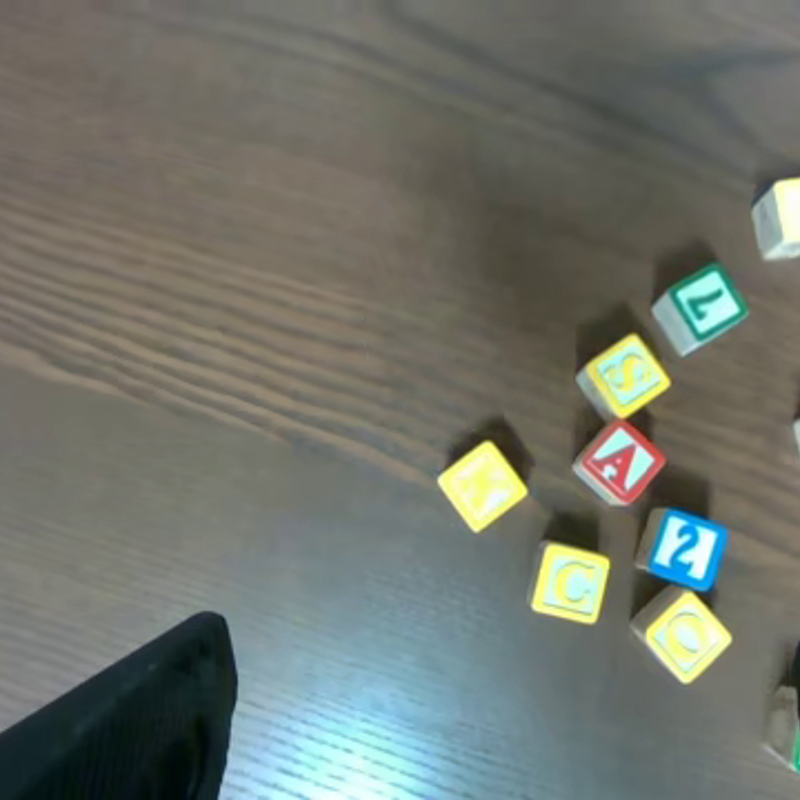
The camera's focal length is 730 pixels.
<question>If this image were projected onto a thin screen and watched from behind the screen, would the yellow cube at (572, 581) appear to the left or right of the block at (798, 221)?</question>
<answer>right</answer>
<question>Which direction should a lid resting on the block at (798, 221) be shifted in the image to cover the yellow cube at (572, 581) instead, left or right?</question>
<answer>left</answer>
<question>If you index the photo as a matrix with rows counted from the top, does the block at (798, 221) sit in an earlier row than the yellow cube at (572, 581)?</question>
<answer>yes</answer>
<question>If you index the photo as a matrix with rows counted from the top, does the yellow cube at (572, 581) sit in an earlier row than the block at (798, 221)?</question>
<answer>no</answer>
